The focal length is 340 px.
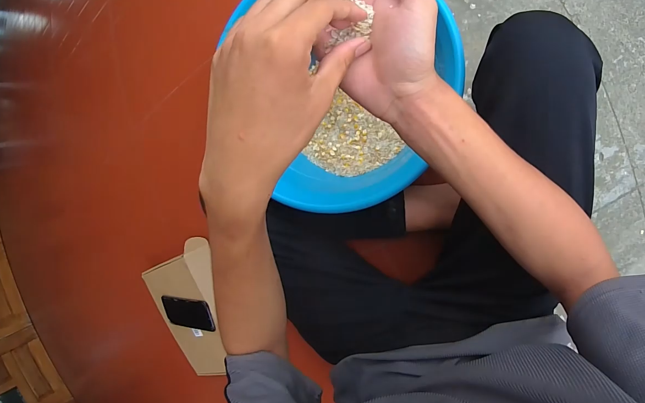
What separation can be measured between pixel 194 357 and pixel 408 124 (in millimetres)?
810

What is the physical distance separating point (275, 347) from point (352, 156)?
32.0 centimetres

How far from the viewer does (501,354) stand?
0.998 ft

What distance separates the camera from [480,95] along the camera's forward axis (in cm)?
31.8

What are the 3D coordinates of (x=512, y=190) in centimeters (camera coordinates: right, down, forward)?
(15.6, -0.6, 24.8)

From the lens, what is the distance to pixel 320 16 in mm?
188

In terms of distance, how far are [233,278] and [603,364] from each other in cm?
31.1

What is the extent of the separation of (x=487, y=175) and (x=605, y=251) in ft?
0.503

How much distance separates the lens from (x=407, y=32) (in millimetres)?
205

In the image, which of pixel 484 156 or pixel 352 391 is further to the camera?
pixel 352 391

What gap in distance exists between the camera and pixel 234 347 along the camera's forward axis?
33.5cm

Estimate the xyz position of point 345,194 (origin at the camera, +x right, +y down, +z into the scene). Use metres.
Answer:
(0.031, -0.010, 0.459)

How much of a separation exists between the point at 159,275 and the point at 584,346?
0.944 m

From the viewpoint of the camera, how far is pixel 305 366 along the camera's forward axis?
0.807 m

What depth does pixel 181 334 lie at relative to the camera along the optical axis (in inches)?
30.25

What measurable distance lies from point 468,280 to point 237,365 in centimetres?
34.0

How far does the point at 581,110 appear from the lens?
9.47 inches

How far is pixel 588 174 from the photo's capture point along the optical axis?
0.885 ft

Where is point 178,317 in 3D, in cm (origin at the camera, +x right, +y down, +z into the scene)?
(-36.4, 28.7, 74.5)
